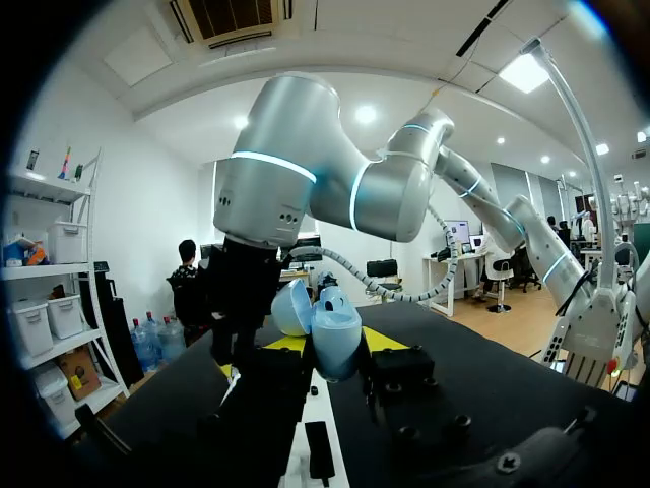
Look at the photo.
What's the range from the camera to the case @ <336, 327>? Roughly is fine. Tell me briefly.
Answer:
Around 0.1 m.
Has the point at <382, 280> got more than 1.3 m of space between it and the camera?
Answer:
yes
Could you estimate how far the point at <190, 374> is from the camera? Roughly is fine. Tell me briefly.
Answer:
That's 0.3 m.
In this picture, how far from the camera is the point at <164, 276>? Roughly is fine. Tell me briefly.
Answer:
Its depth is about 1.9 m.
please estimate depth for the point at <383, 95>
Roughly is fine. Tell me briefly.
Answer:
The camera is 1.7 m from the point at <383, 95>.
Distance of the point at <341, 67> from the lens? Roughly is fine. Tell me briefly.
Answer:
Maybe 1.4 m.
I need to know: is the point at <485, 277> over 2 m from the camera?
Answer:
yes
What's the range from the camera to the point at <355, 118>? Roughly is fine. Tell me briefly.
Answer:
Its depth is about 2.2 m.
